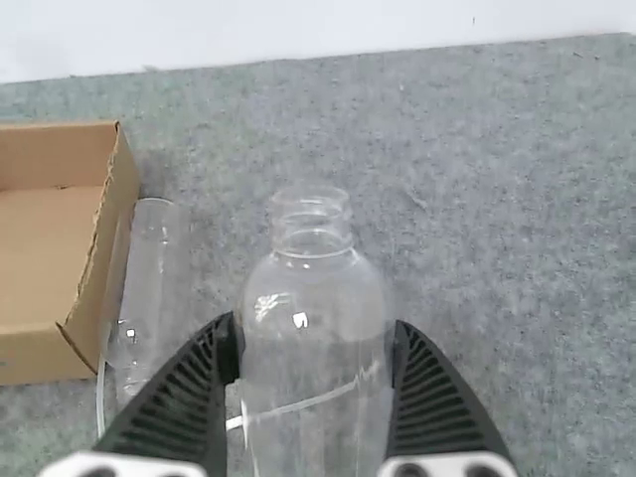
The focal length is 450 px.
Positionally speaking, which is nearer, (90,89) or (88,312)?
(88,312)

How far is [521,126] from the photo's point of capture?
0.361m

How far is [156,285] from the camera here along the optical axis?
0.872 feet

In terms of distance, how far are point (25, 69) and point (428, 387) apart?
1.642 feet

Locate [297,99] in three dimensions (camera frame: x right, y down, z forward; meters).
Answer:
(-0.025, -0.120, 0.384)

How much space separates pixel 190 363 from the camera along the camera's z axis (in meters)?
0.107

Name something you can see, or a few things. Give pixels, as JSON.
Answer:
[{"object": "round-shouldered clear bottle", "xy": [313, 299]}]

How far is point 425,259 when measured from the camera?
0.916 feet

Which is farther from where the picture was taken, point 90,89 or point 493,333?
point 90,89

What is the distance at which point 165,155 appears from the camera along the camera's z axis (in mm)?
343

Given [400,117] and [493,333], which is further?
[400,117]

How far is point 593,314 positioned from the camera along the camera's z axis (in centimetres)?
25.6

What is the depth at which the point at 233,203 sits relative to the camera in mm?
308

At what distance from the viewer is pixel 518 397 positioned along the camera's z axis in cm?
22.9

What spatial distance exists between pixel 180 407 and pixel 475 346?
0.190 meters

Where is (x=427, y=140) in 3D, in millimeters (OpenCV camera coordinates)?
(78, -77, 348)

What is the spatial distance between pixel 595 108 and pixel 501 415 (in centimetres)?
28.5

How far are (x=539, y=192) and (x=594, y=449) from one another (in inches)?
6.66
